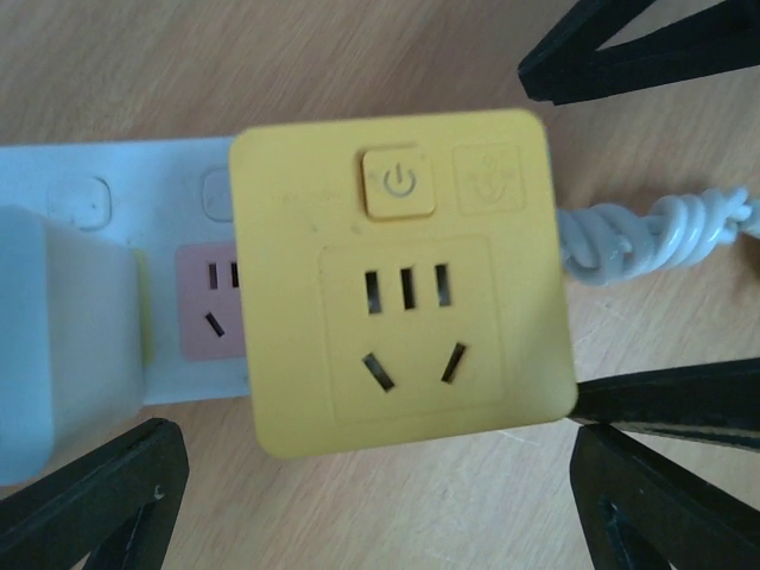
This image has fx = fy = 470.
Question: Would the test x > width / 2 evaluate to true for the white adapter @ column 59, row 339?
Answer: No.

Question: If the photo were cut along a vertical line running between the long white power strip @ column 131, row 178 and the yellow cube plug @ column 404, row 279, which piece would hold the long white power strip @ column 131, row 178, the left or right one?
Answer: Left.

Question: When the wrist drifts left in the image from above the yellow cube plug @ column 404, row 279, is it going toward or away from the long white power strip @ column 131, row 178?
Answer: Toward.

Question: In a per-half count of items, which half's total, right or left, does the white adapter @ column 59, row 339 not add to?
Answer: Right.

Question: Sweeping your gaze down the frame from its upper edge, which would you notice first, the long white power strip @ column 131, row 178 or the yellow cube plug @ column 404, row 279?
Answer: The long white power strip.

